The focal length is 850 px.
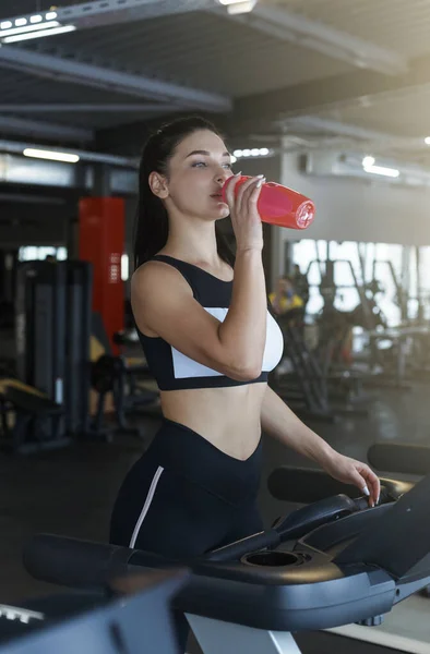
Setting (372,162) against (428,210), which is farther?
(428,210)

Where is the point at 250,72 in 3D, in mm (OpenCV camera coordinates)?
(297, -2136, 7133)

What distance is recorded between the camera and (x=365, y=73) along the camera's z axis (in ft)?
21.9

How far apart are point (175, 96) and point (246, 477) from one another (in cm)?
652

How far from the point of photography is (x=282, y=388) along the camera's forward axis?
28.3 ft

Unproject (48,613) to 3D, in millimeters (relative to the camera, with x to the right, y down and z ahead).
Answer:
(-116, 200, 594)

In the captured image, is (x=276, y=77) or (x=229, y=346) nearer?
(x=229, y=346)

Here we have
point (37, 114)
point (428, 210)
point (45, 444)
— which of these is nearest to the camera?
point (45, 444)

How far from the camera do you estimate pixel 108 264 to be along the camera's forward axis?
10.8 m

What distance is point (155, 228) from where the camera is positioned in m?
1.48

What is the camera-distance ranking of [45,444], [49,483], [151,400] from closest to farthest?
[49,483] → [45,444] → [151,400]

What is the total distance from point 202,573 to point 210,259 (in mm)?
580

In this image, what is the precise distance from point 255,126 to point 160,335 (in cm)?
703

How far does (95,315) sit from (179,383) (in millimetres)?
6222

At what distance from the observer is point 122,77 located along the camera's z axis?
6.72 m

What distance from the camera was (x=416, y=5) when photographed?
526 cm

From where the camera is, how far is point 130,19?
3.86 meters

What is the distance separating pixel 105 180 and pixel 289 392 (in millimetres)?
4214

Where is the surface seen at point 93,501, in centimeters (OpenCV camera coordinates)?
(-66, 95, 461)

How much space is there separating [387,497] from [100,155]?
8727 millimetres

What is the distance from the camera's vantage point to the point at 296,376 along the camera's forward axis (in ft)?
27.5

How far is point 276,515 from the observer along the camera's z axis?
4246mm

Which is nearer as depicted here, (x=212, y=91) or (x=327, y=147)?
(x=212, y=91)
